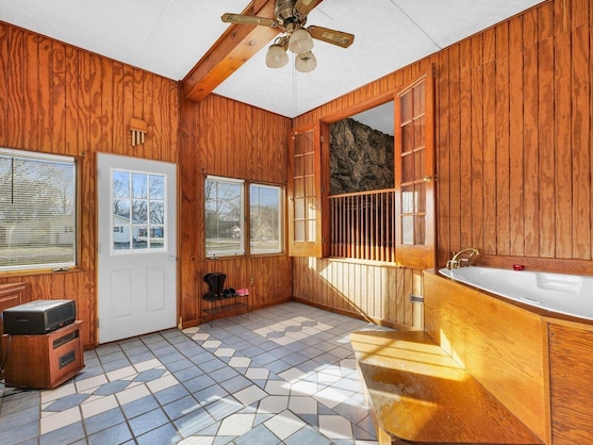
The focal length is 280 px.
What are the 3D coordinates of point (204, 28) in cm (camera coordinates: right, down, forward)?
(-84, -178, 263)

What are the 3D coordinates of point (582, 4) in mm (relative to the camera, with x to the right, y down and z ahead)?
(2195, -1668, 2198)

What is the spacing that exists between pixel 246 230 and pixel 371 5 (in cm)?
301

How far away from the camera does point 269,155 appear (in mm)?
4527

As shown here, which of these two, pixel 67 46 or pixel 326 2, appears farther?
pixel 67 46

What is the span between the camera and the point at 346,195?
161 inches

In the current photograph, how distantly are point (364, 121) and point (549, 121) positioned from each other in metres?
3.56

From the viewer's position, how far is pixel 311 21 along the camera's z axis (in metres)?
2.61

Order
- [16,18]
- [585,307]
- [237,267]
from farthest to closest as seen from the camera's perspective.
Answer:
[237,267], [16,18], [585,307]

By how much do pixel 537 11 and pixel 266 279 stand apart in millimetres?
4169

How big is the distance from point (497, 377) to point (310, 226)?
308 centimetres

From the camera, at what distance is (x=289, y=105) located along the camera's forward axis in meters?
4.35

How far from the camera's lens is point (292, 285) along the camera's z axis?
4.78 meters

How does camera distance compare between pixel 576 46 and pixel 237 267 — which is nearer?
pixel 576 46

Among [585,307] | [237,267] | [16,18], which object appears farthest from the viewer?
[237,267]

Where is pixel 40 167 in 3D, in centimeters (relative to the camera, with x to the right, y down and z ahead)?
(-243, -52, 270)

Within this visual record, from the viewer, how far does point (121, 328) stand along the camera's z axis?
10.0ft

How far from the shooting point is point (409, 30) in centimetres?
270

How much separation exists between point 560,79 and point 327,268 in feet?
10.4

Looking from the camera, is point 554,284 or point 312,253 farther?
point 312,253

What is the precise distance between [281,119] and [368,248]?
8.37ft

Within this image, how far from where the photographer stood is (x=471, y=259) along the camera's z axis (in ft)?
9.04

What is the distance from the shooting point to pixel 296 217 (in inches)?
181
